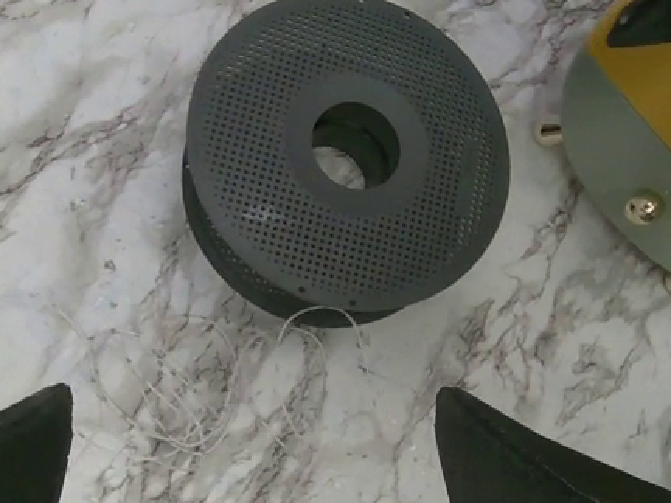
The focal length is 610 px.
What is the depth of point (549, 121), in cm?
46.6
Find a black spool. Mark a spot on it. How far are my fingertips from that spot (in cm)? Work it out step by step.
Where the fingertips would meet: pixel (252, 401), depth ~ 14.9 cm
Black spool: pixel (342, 72), depth ~ 36.6 cm
Forward = object depth - fingertip depth = 36.6 - 14.9 = 21.7 cm
Right of the fingertips ~ 4.4 cm
Down from the fingertips ~ -17.1 cm
Total distance = sqrt(forward**2 + right**2 + down**2) = sqrt(21.7**2 + 4.4**2 + (-17.1)**2) = 28.0 cm
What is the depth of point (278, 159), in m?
0.35
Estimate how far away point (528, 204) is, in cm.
45.6
